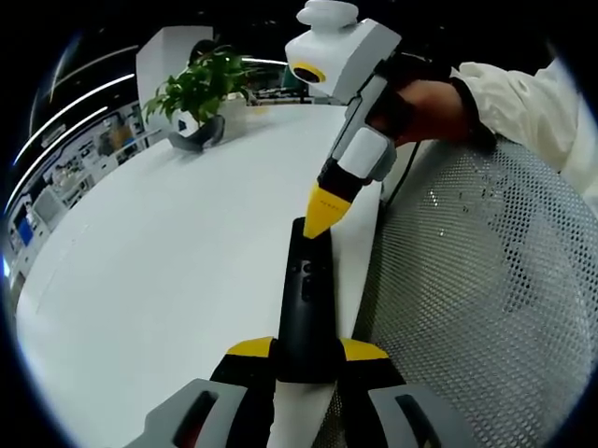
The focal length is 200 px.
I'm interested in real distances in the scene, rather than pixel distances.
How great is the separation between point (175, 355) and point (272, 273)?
0.113 m

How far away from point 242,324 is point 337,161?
5.28 inches

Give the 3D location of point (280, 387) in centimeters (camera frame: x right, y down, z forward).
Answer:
(-1.8, 9.5, 10.0)

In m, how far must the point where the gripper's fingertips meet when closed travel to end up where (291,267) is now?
0.042

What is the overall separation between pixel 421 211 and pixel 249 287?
6.66 inches

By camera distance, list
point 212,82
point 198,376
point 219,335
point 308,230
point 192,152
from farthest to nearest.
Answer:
point 192,152 → point 212,82 → point 308,230 → point 219,335 → point 198,376

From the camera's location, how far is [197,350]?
11.4 centimetres

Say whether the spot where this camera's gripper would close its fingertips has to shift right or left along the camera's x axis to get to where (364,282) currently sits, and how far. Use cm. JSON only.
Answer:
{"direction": "right", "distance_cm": 4.9}

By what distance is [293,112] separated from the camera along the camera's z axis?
0.839m

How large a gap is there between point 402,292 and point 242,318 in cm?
12.7

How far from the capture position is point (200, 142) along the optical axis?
17.36 inches

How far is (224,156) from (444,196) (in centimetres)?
42.5

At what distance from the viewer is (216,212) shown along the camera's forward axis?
236 mm

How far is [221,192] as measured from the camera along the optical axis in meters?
0.272

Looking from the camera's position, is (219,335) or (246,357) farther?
(219,335)

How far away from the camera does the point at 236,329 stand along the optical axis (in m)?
0.130

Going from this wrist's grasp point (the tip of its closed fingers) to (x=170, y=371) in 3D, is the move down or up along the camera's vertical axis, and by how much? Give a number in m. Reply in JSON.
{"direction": "down", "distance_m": 0.051}

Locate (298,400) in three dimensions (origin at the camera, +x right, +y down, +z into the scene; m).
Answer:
(-0.006, 0.100, 0.092)

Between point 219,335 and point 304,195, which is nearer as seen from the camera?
point 219,335

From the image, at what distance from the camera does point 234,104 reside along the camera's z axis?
1.488ft

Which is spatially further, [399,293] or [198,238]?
[198,238]

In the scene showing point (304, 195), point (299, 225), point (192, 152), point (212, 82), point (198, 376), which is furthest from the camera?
point (192, 152)

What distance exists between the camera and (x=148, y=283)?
0.154 meters

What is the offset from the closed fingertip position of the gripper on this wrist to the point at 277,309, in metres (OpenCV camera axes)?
(-0.022, 0.004, 0.019)

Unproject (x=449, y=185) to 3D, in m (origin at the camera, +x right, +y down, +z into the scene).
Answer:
(0.124, -0.047, 0.137)

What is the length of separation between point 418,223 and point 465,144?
0.310ft

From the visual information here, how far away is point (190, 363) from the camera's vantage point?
0.105m
